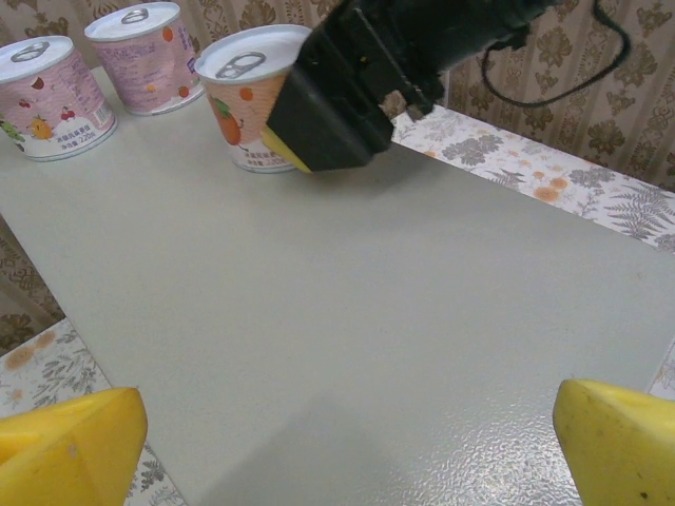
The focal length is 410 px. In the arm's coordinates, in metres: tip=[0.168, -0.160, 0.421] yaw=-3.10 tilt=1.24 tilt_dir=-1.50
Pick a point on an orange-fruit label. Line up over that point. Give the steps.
Orange-fruit label: at (248, 95)
Spot straight below the gripper: (369, 482)
Error right in the image ≈ -0.052 m
Error up in the image ≈ 0.175 m
Image right, in the arm's axes = (cos(yaw), sin(yaw)) = (cos(-3.10), sin(-3.10)) = (-0.999, -0.042)
Image up, in the arm's axes = (-sin(yaw), cos(yaw)) = (0.042, -0.999)
Move = error right · image right + error up · image up = -0.052 · (-0.999, -0.042) + 0.175 · (0.042, -0.999) = (0.059, -0.173) m
Target = tip + move = (0.168, -0.160) + (0.059, -0.173) = (0.227, -0.333) m
Distance to move = √(0.059² + (-0.173)²) = 0.183 m
Lined up already (within 0.02 m)? 0.183 ≥ 0.02, so no
